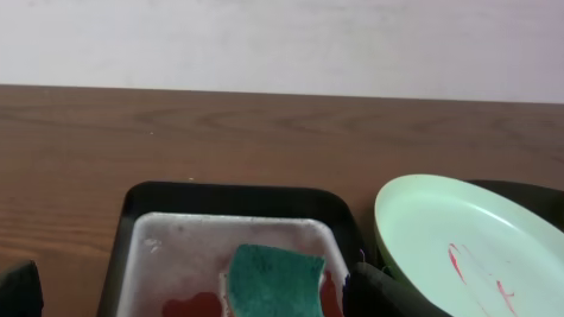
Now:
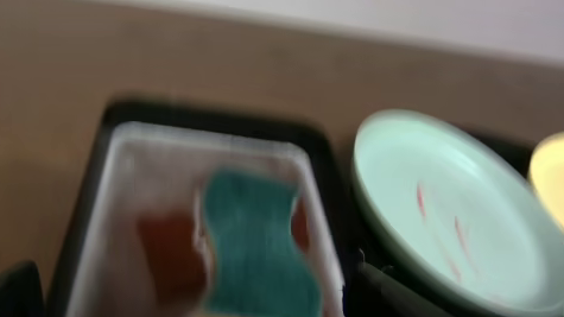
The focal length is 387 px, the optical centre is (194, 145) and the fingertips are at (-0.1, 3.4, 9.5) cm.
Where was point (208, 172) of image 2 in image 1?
[231, 251]
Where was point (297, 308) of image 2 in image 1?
out of view
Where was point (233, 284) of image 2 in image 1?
out of view
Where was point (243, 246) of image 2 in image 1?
out of view
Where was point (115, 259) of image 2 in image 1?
out of view
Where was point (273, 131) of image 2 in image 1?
[292, 203]
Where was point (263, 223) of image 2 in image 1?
[290, 300]
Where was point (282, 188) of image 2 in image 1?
[306, 260]
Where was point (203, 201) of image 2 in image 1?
[228, 282]
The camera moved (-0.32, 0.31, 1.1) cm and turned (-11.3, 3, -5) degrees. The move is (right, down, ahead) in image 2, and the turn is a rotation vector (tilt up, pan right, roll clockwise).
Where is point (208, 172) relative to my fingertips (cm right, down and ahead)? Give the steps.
Match in image 1: (231, 251)
Lens distortion: small
Without the rotation = (231, 251) rotated by (11.3, -3, 5) degrees = (204, 174)
Disparity in x = 204 - 208 = -4 px, too small to triangulate
Depth by eye: about 31.7 cm
Right of the camera = (x - centre x) * depth / focal length = (208 - 194) * 31.7 / 387 = 1.1 cm
Down from the camera = (y - centre y) * depth / focal length = (172 - 145) * 31.7 / 387 = 2.2 cm
Offset = (right, down, depth) - fingertips = (1.1, 2.2, 31.7) - (-0.1, 3.4, 9.5) = (1.2, -1.2, 22.2) cm
Would closing now pinch that exact spot? no
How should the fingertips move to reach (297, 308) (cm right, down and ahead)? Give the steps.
Match in image 1: out of view, so can't triangulate
Depth by eye: about 23.6 cm
Right of the camera = (x - centre x) * depth / focal length = (297 - 194) * 23.6 / 387 = 6.3 cm
Down from the camera = (y - centre y) * depth / focal length = (308 - 145) * 23.6 / 387 = 9.9 cm
Offset = (right, down, depth) - fingertips = (6.3, 9.9, 23.6) - (-0.1, 3.4, 9.5) = (6.4, 6.5, 14.1) cm
Would closing now pinch that exact spot? no
